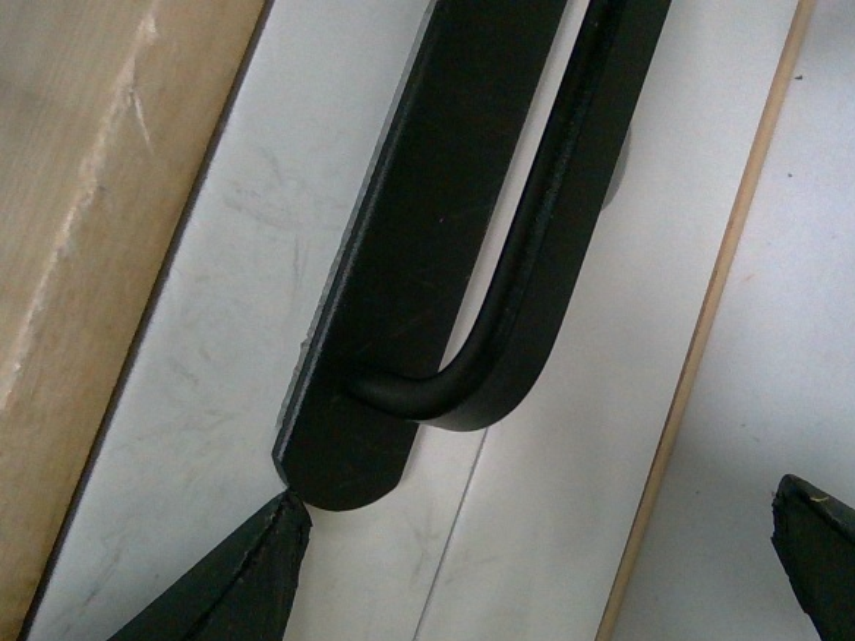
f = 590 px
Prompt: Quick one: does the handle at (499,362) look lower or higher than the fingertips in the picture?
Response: Higher.

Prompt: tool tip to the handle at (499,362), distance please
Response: Approx. 1.2 inches.

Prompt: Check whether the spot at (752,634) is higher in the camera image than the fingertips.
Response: No.

